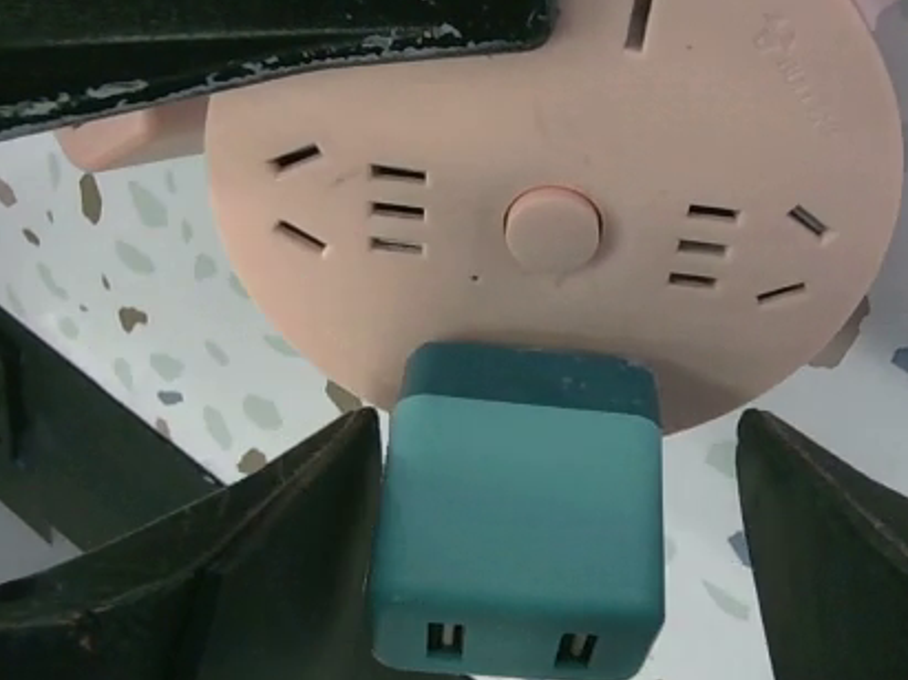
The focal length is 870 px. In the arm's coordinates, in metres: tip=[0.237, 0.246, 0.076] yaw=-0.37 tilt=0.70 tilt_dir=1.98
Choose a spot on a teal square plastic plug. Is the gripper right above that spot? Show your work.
Teal square plastic plug: pixel (520, 557)
Going straight down, the gripper lands at: (557, 431)
Error right in the image ≈ 0.014 m, ignoring height (the point only appears left of the landing spot because of the viewpoint)
Error up in the image ≈ 0.001 m
Image right, in the arm's axes = (cos(yaw), sin(yaw)) = (cos(-0.37), sin(-0.37)) = (0.932, -0.362)
Image up, in the arm's axes = (-sin(yaw), cos(yaw)) = (0.362, 0.932)
Move = error right × image right + error up × image up = 0.014 × (0.932, -0.362) + 0.001 × (0.362, 0.932) = (0.013, -0.004) m
Target = tip + move = (0.237, 0.246) + (0.013, -0.004) = (0.250, 0.242) m
Distance to move = √(0.013² + (-0.004)²) = 0.014 m
Lined up (within 0.02 m)? 0.014 < 0.02, so yes
